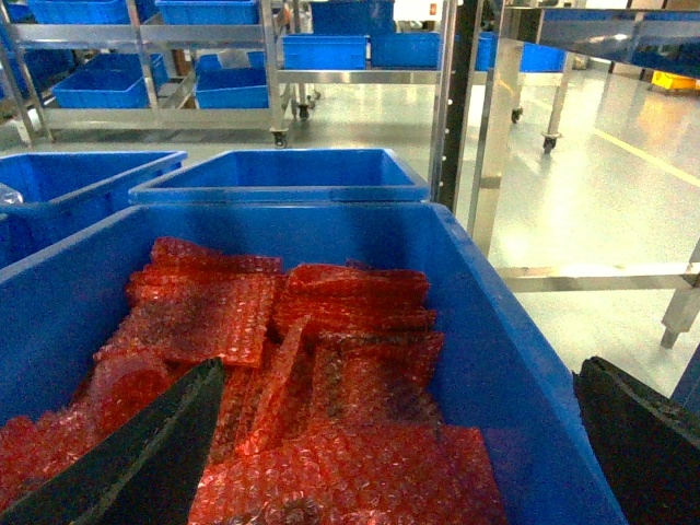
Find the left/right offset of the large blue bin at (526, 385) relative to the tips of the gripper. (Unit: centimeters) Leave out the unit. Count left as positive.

-6.9

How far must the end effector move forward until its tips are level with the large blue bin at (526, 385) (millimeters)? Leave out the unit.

75

